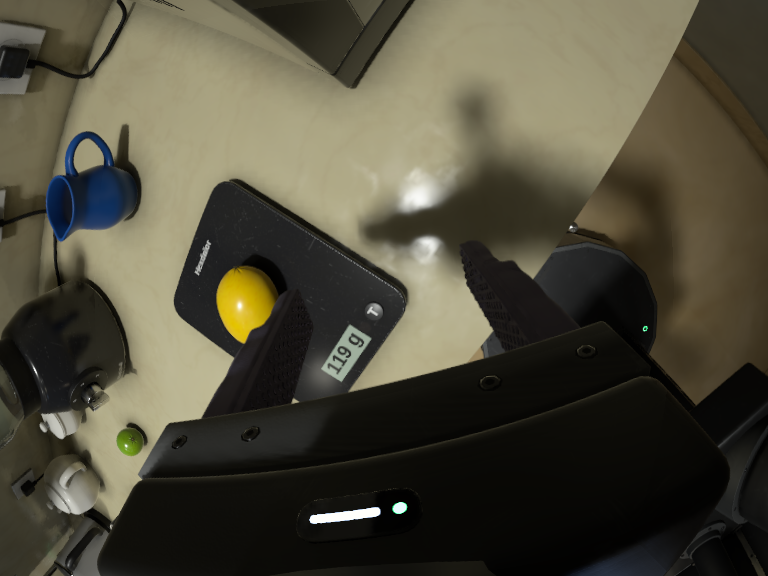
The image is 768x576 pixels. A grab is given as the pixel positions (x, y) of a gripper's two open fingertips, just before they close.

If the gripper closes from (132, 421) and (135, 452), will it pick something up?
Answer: Yes

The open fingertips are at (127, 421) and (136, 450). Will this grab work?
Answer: Yes

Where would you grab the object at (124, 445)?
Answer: [[121, 422], [148, 453]]

